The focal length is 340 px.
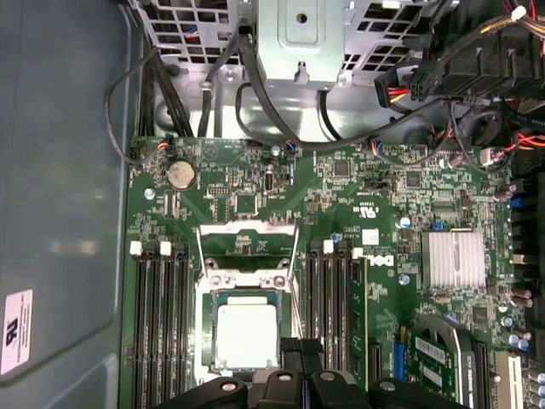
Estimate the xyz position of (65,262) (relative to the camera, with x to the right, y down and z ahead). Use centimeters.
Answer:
(-10.7, 2.8, 17.2)

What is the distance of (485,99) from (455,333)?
159mm

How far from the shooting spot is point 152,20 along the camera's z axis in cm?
21.5

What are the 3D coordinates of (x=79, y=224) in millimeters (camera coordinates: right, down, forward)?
(-107, 9, 186)

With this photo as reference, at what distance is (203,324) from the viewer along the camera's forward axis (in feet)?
0.801

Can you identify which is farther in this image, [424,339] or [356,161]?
[356,161]

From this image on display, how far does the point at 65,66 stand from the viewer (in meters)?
0.169

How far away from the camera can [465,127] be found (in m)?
0.278

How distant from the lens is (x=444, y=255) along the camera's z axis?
0.831ft

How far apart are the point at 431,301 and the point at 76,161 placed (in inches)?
10.27

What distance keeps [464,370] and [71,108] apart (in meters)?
0.257

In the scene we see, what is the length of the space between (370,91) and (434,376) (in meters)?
0.218

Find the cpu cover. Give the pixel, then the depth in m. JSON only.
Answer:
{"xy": [248, 228], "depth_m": 0.245}

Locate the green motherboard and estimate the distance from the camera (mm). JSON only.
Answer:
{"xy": [383, 213], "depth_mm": 263}

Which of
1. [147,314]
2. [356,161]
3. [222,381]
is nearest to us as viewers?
[222,381]

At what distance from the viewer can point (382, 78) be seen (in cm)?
22.7

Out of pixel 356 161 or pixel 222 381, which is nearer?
pixel 222 381

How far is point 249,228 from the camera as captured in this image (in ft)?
0.804

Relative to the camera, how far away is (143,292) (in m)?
0.242
